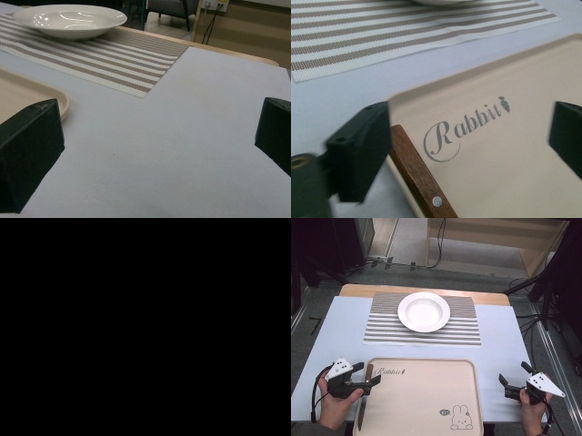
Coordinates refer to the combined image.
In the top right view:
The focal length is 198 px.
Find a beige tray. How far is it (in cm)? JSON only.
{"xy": [538, 91], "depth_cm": 22.4}
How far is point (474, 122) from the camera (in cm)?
17.5
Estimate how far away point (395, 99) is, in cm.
16.1
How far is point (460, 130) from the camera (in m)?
0.167
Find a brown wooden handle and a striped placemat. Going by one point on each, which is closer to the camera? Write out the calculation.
Brown wooden handle: pixel (416, 174), depth ≈ 12.5 cm
Striped placemat: pixel (394, 36), depth ≈ 23.8 cm
Comparison: 12.5 < 23.8
Closer to the camera: brown wooden handle
